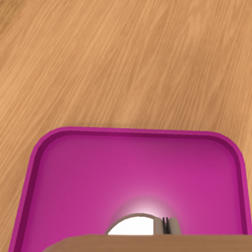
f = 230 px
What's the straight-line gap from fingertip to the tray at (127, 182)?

137 mm.

